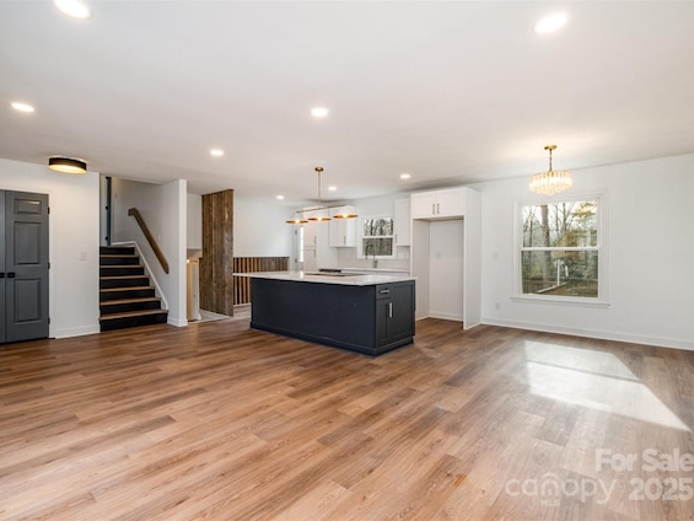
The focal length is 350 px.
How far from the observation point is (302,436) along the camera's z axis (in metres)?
2.44

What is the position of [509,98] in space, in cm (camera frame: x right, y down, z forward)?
(136, -137, 300)

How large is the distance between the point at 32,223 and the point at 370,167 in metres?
5.13

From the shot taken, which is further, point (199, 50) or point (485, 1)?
point (199, 50)

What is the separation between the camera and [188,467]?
2.05 meters

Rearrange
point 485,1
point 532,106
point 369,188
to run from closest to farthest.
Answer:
point 485,1 → point 532,106 → point 369,188

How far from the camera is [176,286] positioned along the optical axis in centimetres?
614

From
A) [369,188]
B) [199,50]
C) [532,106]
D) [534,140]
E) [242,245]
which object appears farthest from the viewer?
[242,245]

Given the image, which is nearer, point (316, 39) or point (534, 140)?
point (316, 39)

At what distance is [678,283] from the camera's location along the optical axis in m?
4.92

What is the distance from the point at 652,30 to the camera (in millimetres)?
2132

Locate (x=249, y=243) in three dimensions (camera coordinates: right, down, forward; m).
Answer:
(-2.58, -0.44, 8.95)

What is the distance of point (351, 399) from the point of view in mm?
3073

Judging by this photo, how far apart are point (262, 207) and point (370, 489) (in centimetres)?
814

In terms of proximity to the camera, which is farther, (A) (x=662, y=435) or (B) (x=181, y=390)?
(B) (x=181, y=390)

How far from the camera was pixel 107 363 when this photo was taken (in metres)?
3.95

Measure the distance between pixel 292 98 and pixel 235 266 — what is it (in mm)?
6399

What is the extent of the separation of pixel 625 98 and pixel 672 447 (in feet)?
8.84

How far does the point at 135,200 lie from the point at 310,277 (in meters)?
5.16

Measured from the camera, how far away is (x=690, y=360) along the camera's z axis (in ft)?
14.4

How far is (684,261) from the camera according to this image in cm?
487

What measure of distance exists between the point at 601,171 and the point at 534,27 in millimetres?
4297

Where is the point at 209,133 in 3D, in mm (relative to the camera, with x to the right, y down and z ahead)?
(-1516, -1392, 3702)
